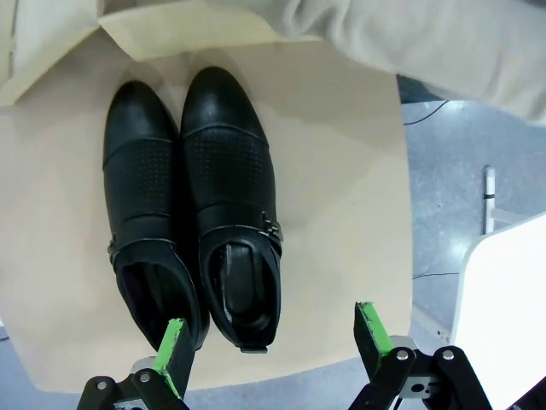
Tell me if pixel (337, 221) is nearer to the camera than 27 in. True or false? true
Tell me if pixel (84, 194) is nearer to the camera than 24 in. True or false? true
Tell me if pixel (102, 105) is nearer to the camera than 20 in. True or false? true
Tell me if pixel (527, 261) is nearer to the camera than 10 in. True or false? false
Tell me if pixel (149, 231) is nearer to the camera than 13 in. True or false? true
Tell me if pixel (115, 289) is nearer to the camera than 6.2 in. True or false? false
